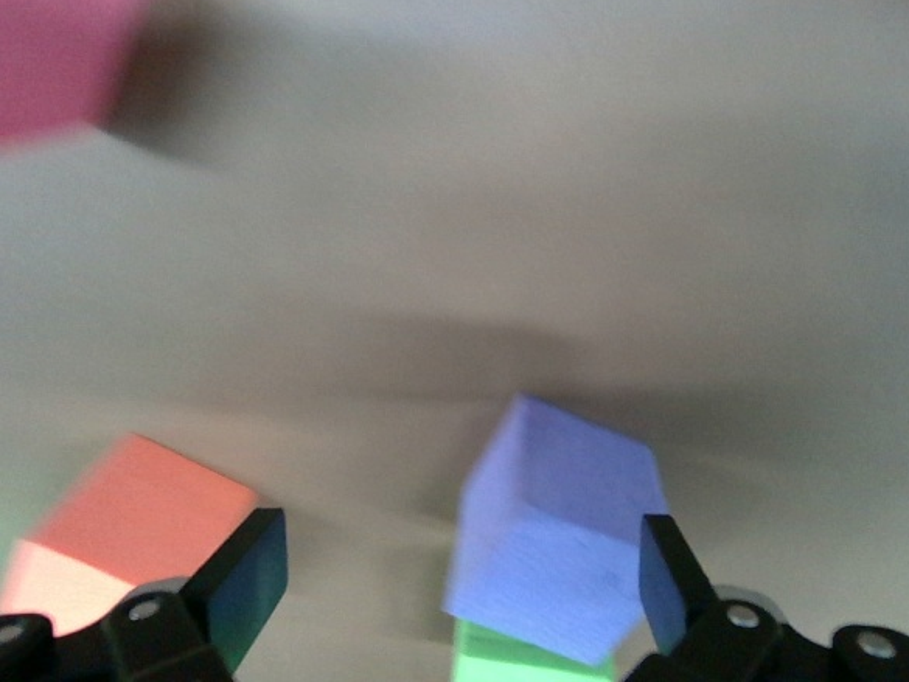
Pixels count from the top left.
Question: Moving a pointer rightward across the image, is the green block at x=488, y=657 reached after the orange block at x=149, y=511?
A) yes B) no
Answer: A

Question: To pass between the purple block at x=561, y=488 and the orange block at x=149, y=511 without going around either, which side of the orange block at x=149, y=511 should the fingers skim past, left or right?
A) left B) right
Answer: B

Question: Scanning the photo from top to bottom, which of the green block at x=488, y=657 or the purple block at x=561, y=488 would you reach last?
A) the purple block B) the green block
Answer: B

